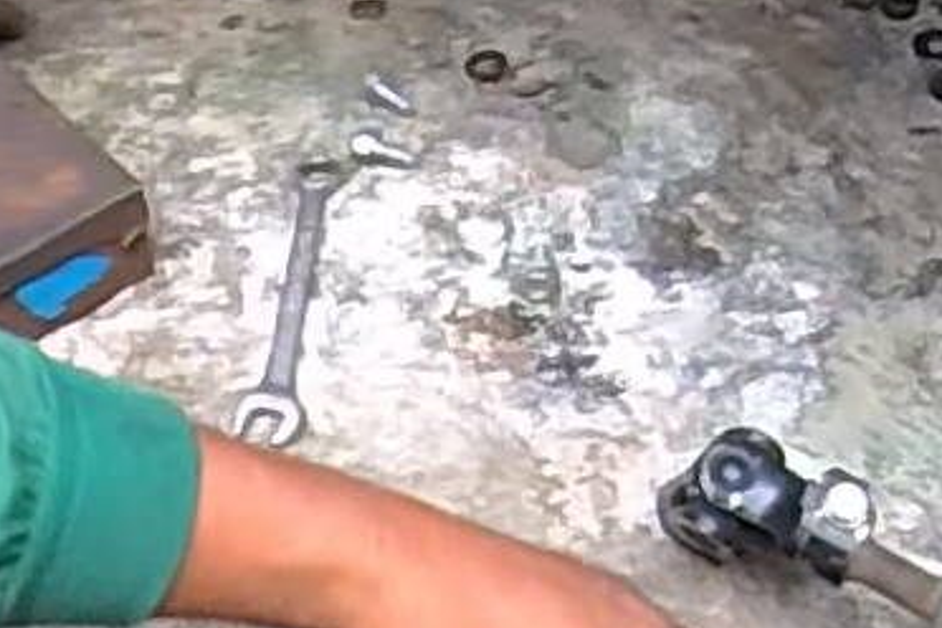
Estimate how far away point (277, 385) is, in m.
0.654
